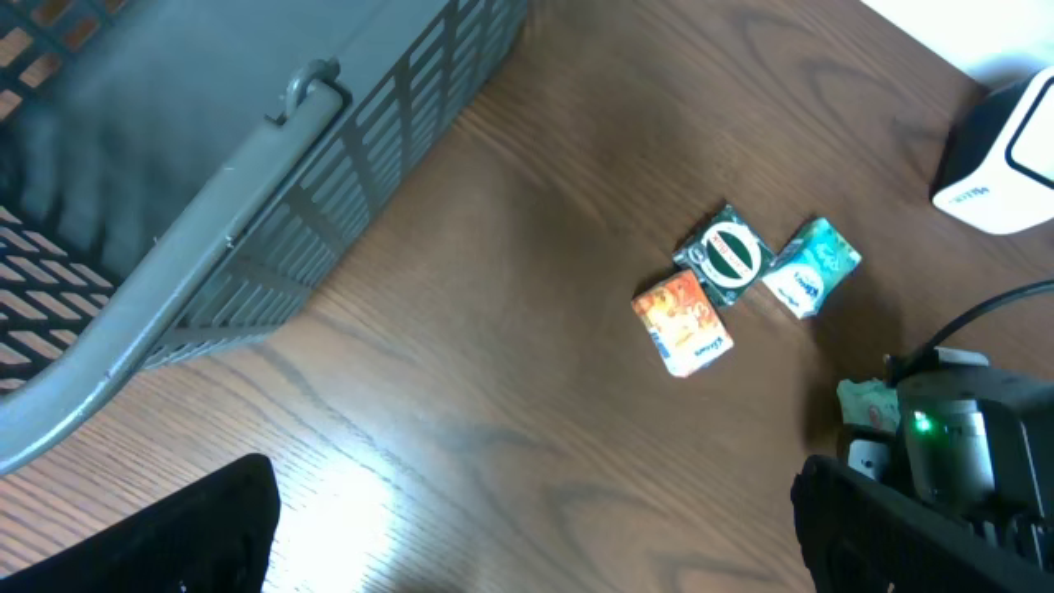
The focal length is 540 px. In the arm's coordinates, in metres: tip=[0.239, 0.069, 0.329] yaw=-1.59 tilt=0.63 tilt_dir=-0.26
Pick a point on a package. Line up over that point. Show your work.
Package: pixel (676, 310)
Spot straight below the gripper: (456, 401)
Gap right in the image: about 0.171 m
Gap up in the image: about 0.073 m
Image right, in the arm's axes = (cos(yaw), sin(yaw)) = (cos(-1.59), sin(-1.59)) = (-0.019, -1.000)
Image up, in the arm's axes = (-sin(yaw), cos(yaw)) = (1.000, -0.019)
Move = gap right * image right + gap up * image up = 0.171 * (-0.019, -1.000) + 0.073 * (1.000, -0.019) = (0.070, -0.172) m
New position = tip + move = (0.239, 0.069) + (0.070, -0.172) = (0.309, -0.103) m
Length of the move = sqrt(0.070^2 + (-0.172)^2) = 0.186 m
Lined up to begin with (within 0.02 m)? 0.186 >= 0.02, so no
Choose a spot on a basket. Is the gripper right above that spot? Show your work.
Basket: pixel (111, 313)
Spot straight below the gripper: (456, 401)
Gap right in the image: about -0.117 m
Gap up in the image: about 0.038 m
Image right, in the arm's axes = (cos(yaw), sin(yaw)) = (cos(-1.59), sin(-1.59)) = (-0.019, -1.000)
Image up, in the arm's axes = (-sin(yaw), cos(yaw)) = (1.000, -0.019)
Move = gap right * image right + gap up * image up = -0.117 * (-0.019, -1.000) + 0.038 * (1.000, -0.019) = (0.040, 0.116) m
New position = tip + move = (0.239, 0.069) + (0.040, 0.116) = (0.279, 0.185) m
Length of the move = sqrt(0.040^2 + 0.116^2) = 0.123 m
Lined up (within 0.02 m)? 0.123 >= 0.02, so no
